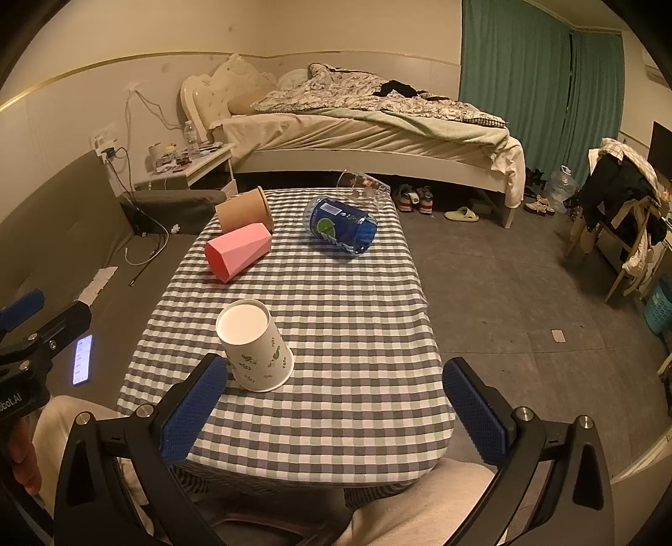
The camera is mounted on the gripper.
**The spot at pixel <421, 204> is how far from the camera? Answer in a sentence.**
The spot at pixel <421, 204> sits 151 centimeters from the camera.

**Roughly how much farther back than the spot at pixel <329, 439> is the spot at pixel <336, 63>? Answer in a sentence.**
The spot at pixel <336, 63> is more remote from the camera than the spot at pixel <329, 439> by 180 centimeters.

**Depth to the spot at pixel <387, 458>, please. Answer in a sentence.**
The spot at pixel <387, 458> lies at roughly 20 centimeters from the camera.

